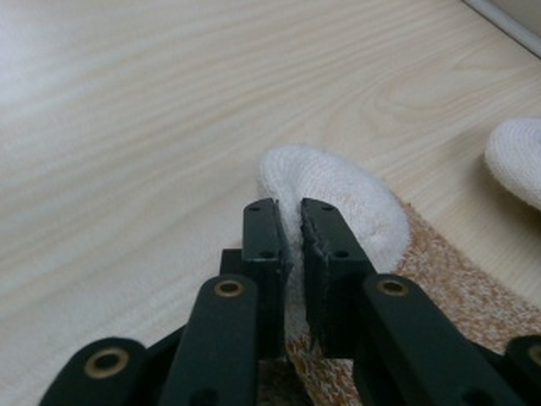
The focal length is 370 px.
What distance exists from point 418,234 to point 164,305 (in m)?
0.118

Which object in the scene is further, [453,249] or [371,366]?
[453,249]

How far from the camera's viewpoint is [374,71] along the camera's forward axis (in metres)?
0.235

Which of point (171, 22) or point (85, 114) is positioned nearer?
point (85, 114)

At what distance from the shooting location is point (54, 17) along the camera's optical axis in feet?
0.657

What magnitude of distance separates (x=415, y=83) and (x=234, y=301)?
8.58 inches

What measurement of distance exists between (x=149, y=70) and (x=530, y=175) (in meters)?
0.195

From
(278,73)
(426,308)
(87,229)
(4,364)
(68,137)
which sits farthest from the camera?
(278,73)

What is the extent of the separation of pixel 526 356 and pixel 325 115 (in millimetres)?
164

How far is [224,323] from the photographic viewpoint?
0.062 meters

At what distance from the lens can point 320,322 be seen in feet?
0.272

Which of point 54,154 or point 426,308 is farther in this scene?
point 54,154

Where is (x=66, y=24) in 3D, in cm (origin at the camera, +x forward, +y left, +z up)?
(20.0, 11.4, 10.0)

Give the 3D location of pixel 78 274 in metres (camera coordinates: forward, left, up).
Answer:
(0.133, 0.071, -0.027)

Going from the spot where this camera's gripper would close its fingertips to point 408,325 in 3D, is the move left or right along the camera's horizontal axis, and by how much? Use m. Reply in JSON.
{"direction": "right", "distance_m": 0.017}

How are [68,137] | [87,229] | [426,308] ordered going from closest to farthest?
[426,308]
[87,229]
[68,137]

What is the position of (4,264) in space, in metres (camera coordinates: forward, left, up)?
(0.129, 0.097, -0.022)

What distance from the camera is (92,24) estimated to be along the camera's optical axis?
0.204m

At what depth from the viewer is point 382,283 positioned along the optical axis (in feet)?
0.243

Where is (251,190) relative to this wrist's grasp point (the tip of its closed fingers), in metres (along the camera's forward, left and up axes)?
(0.055, 0.015, 0.013)

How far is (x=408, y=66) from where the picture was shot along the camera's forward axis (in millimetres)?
245

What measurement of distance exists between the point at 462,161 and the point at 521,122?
3.3cm

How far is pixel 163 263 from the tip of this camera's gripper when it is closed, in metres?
0.058

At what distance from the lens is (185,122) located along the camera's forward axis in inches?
7.12

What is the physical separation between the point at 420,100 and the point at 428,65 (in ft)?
0.132

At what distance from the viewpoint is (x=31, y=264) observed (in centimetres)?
13.1

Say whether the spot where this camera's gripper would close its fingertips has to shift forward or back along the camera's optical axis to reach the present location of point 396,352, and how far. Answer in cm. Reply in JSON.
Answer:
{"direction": "back", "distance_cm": 5.7}
